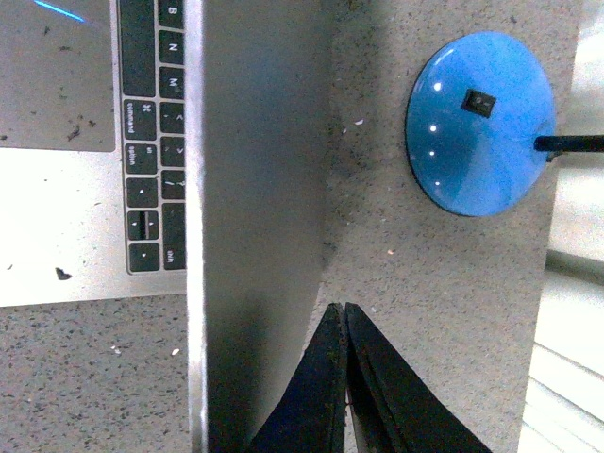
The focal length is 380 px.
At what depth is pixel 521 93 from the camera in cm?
28.0

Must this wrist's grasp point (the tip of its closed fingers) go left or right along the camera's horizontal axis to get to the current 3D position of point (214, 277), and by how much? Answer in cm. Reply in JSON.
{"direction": "left", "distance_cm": 2.4}

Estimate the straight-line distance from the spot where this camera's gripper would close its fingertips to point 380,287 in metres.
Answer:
0.199

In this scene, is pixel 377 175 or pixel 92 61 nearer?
pixel 92 61

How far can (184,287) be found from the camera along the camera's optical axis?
9.06 inches

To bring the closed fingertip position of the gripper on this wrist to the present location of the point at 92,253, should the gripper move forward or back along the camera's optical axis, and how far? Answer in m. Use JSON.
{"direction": "forward", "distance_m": 0.111}

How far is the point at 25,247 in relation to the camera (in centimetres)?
20.0

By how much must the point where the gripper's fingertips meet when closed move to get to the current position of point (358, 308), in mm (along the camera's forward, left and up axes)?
(-4, -6, 3)

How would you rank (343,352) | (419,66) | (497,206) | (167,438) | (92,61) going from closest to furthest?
(343,352), (92,61), (167,438), (419,66), (497,206)

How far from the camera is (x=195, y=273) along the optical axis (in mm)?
64

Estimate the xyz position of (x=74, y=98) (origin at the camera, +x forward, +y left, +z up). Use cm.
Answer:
(19.7, 12.1, 7.0)

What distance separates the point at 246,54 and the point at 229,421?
7.5cm

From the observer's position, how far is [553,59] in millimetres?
320

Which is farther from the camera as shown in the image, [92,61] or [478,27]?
[478,27]

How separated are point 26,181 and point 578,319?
0.423 meters

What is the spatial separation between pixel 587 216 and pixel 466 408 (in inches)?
7.96

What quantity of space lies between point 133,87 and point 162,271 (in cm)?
10.6

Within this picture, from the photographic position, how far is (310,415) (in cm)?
6.2

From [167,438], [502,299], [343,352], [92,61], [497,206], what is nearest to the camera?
[343,352]

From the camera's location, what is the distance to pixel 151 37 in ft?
0.670

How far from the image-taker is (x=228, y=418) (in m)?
0.073

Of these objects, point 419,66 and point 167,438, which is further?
point 419,66

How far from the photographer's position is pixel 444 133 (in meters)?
0.269

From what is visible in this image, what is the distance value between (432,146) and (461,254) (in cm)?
10.0

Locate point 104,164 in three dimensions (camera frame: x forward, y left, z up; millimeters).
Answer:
(206, 110, 37)

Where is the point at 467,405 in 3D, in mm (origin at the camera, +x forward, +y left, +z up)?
(347, -154, -162)

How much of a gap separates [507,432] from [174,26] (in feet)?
1.484
